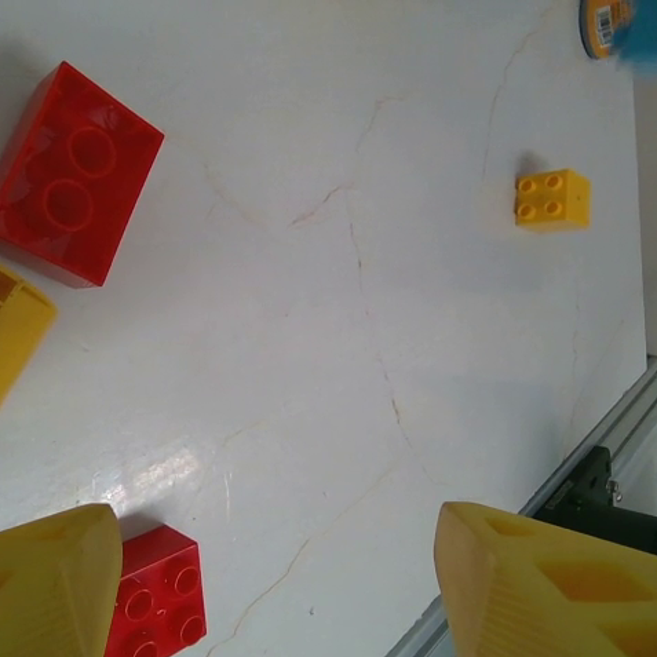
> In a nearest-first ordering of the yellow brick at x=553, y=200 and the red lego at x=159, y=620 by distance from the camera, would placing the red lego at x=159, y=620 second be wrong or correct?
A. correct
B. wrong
B. wrong
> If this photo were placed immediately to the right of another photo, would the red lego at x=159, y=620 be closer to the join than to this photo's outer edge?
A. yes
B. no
A. yes
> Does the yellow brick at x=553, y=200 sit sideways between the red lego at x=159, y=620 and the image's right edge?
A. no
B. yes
B. yes
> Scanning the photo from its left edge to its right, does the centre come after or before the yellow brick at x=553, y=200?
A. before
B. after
A. before
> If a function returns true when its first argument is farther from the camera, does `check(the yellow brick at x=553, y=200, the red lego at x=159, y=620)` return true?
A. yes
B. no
A. yes
